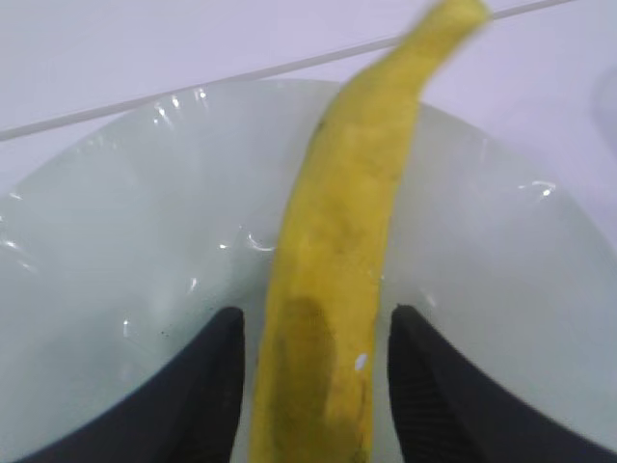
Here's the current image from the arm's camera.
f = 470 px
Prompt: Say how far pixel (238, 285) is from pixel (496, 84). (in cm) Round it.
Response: About 18 cm, straight-line.

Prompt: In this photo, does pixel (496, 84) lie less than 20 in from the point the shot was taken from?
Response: Yes.

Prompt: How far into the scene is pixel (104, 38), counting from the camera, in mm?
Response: Somewhere near 257 mm.

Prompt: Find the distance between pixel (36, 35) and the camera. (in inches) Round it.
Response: Looks like 10 in.

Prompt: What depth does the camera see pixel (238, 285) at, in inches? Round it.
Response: About 8 in.

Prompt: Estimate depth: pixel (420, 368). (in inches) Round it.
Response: Estimated at 4 in.

